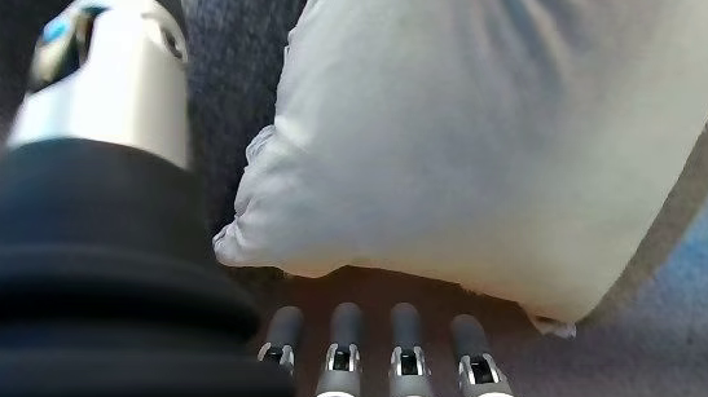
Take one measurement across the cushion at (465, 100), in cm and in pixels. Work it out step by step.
Actual size ≈ 31.2 cm
Edges: (284, 62), (692, 149)
Apparent size = √((692 − 284)² + (149 − 62)²) = 417 px
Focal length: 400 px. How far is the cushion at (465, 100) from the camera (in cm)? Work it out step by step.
Distance = focal length × actual size / apparent size = 400 × 31.2 / 417 = 29.9 cm
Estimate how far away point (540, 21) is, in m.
0.261
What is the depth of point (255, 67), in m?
0.311
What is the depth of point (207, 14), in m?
0.295
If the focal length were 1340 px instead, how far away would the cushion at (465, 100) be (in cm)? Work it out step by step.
Distance = focal length × actual size / apparent size = 1340 × 31.2 / 417 = 100.3 cm
